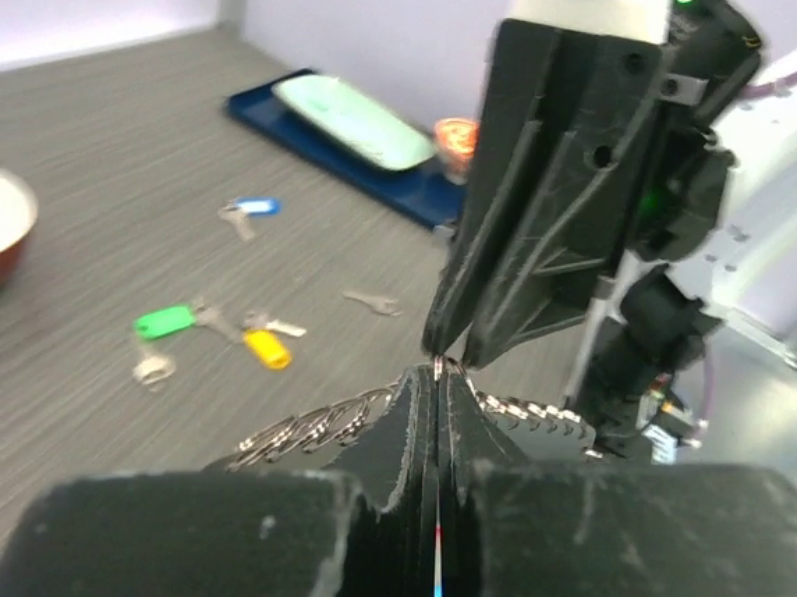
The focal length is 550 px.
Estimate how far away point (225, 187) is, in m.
0.59
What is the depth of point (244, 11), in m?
0.87
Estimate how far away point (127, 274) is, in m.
0.47
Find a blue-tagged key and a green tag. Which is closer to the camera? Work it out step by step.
Blue-tagged key: at (252, 206), depth ≈ 58.5 cm
Green tag: at (156, 324), depth ≈ 43.8 cm
Compare the depths: 43.8 < 58.5
Answer: green tag
